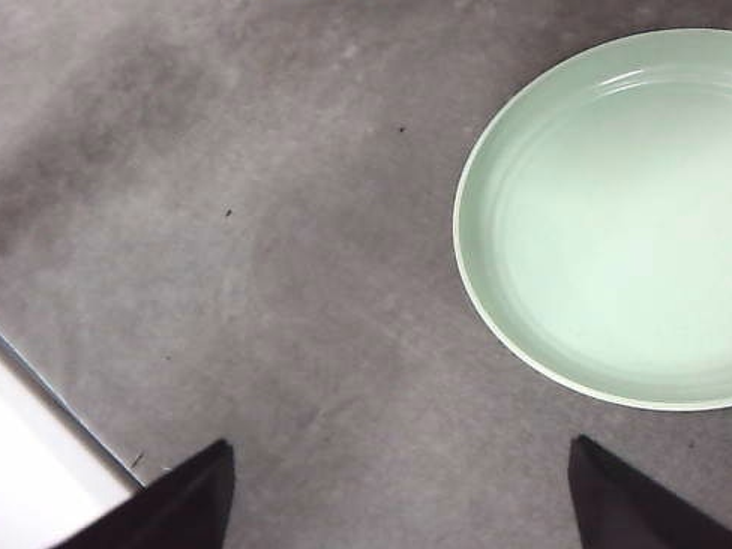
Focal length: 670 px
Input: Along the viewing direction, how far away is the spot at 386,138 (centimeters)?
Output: around 41.6cm
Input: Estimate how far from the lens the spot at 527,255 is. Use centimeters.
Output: around 34.9cm
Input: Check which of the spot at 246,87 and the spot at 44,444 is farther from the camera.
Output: the spot at 246,87
